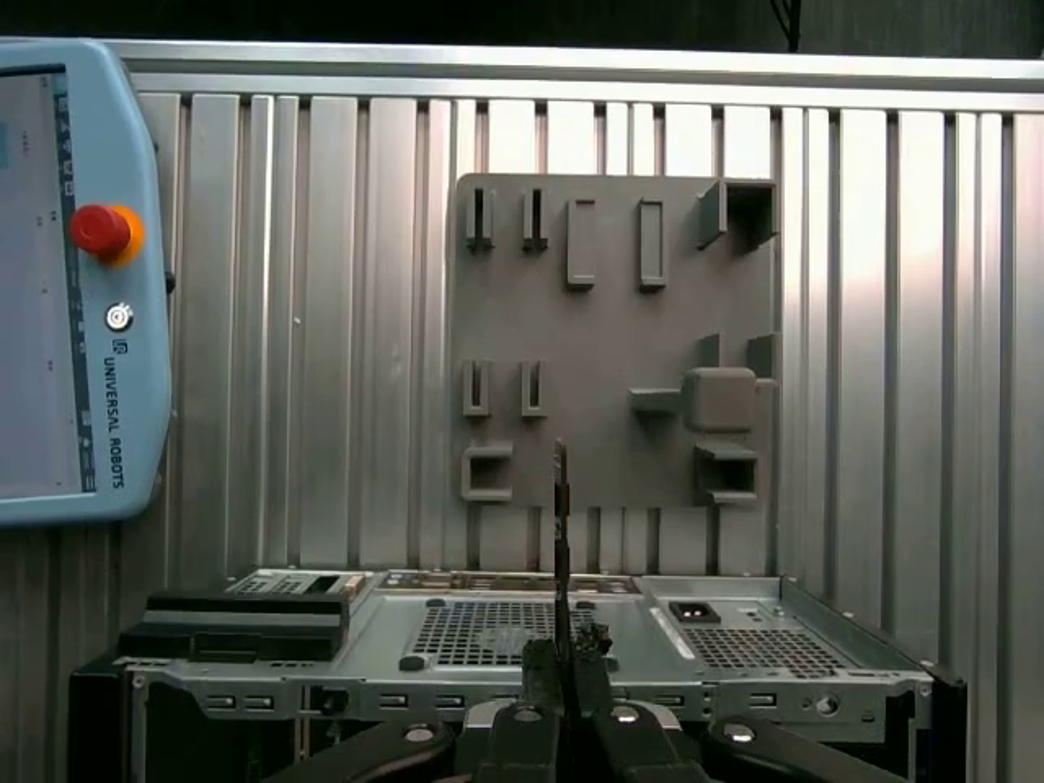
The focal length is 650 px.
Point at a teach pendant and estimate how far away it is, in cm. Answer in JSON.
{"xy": [64, 276], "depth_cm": 39.2}
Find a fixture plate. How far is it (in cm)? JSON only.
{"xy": [620, 327], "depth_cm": 42.3}
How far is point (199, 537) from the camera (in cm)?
42.4
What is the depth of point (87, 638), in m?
0.419
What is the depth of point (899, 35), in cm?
128.2
